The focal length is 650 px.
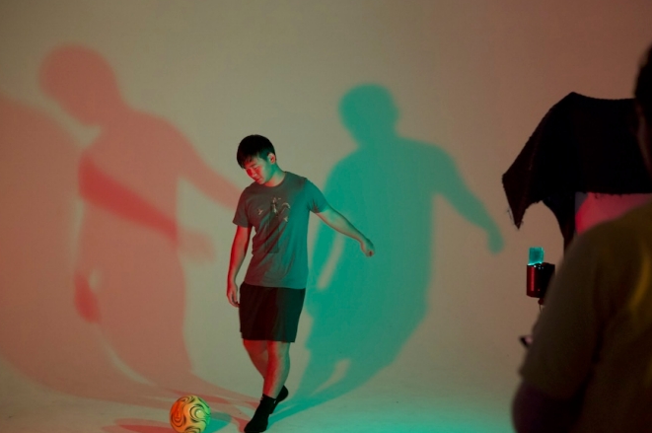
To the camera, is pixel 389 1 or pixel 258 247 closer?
pixel 258 247

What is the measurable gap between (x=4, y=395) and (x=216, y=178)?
2.07 m

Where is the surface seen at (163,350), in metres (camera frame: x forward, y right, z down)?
(4.91, -1.23, 1.02)

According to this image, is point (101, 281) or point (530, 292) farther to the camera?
point (101, 281)

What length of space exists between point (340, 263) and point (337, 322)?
46 cm

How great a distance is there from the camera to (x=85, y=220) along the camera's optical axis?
5.00m

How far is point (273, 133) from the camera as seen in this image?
16.5 ft

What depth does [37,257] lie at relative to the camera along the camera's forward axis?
16.3 feet

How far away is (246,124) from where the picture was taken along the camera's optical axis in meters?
5.03

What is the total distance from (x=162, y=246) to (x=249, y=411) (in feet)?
5.58

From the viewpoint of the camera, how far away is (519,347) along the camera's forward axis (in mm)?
5060

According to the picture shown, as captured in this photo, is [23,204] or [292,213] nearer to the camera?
[292,213]

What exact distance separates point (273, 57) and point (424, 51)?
1.19m

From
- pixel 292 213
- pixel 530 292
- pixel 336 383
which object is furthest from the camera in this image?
pixel 336 383

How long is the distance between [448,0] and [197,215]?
8.51 feet

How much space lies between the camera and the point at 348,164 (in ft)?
16.7

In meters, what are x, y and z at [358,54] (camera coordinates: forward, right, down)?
(5.09, 0.26, -1.27)

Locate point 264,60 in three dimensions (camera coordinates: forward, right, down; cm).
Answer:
(505, -47, -121)

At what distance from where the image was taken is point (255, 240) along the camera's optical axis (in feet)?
11.9

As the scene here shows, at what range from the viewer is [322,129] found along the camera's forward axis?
5058mm

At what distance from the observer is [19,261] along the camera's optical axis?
4.97 m

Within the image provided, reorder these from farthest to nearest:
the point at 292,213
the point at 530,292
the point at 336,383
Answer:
the point at 336,383 > the point at 292,213 > the point at 530,292

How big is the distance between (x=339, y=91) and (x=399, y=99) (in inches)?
18.9
